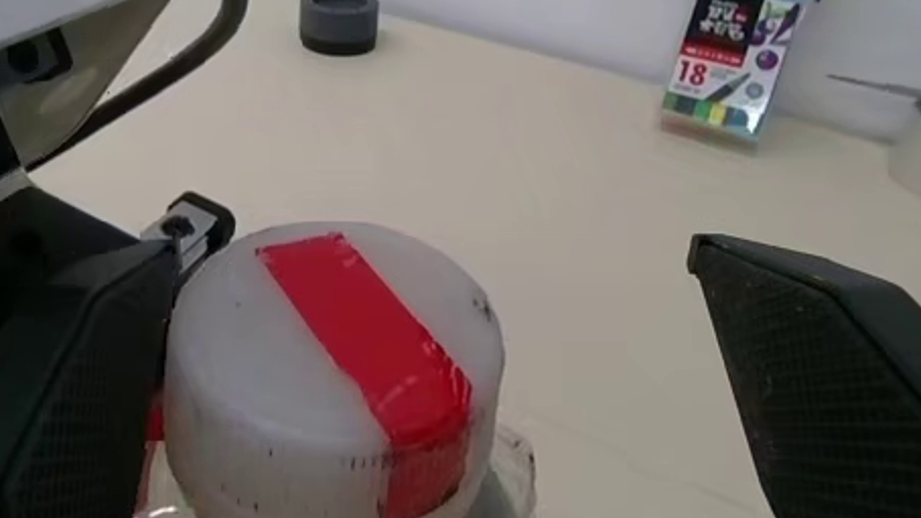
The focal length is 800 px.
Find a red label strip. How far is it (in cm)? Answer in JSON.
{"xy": [414, 386], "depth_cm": 8.0}
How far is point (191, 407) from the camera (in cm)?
8.3
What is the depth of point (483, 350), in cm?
8.5
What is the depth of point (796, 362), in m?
0.080
